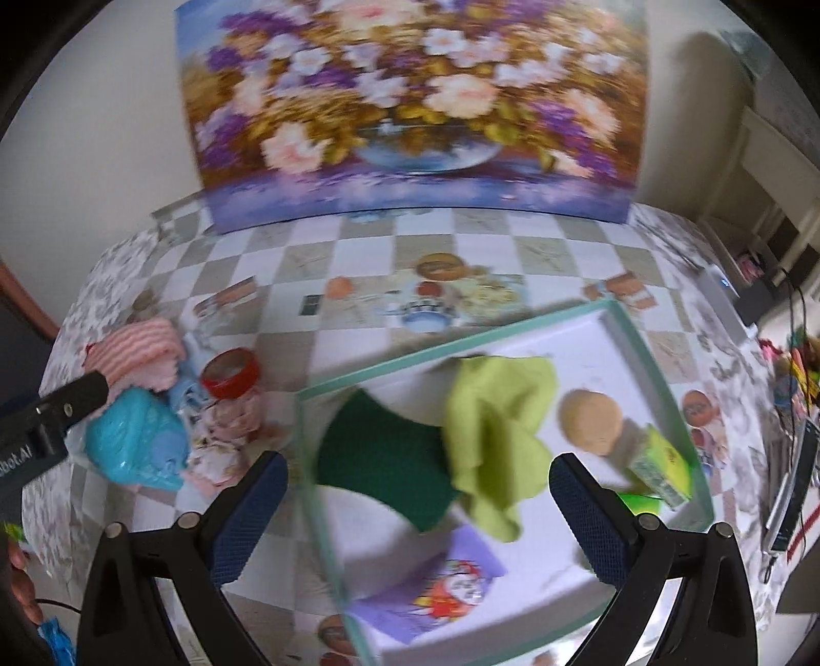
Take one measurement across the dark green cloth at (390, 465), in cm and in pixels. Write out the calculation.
Real span ≈ 5.7 cm
Edges: (374, 499), (412, 420)
Span in pixels = √((412 − 374)² + (499 − 420)²) = 88 px
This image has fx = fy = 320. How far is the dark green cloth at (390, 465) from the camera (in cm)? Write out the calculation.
Depth = focal length × real span / span in pixels = 320 × 5.7 / 88 = 20.7 cm
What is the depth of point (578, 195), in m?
0.320
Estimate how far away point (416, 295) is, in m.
0.291
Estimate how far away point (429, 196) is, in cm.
34.2
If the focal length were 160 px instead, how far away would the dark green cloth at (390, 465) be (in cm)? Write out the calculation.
Depth = focal length × real span / span in pixels = 160 × 5.7 / 88 = 10.4 cm
